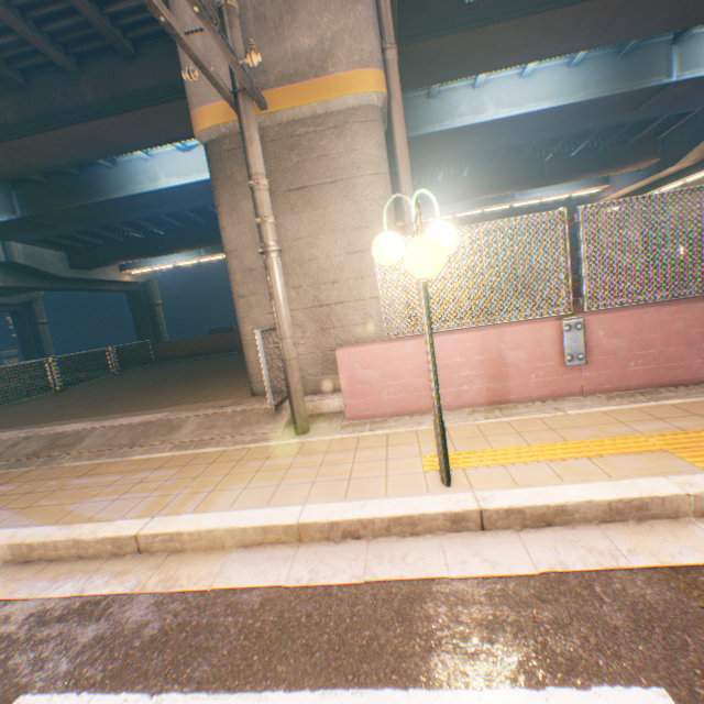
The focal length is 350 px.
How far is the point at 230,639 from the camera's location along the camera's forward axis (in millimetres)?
2045

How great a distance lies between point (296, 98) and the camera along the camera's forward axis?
557cm

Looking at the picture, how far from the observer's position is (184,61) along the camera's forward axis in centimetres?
576

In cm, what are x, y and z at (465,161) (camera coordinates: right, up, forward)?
(734, 1231, 2270)

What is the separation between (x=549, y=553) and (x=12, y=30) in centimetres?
1503

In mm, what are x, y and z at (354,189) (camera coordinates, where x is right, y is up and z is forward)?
(45, 2649, 5746)

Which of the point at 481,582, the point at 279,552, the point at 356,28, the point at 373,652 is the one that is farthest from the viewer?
the point at 356,28

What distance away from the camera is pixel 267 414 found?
5.19 meters

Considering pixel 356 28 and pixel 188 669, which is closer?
pixel 188 669

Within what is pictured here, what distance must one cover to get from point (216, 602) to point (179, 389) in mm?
6916

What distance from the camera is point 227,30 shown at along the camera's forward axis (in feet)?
12.9

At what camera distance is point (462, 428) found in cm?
404

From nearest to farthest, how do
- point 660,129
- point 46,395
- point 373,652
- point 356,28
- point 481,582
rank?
point 373,652 → point 481,582 → point 356,28 → point 46,395 → point 660,129

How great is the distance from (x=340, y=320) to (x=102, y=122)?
1025 cm

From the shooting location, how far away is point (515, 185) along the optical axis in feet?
79.6

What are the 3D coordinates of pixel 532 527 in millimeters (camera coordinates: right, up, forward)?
(1302, -1263, 2533)

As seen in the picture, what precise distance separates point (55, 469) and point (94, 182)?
16.5 m

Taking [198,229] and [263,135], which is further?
[198,229]

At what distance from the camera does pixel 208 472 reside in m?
3.89

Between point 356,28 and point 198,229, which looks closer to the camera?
point 356,28

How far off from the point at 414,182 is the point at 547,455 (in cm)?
2471

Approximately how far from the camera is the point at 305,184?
19.1 ft

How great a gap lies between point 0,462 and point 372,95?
7.94 m
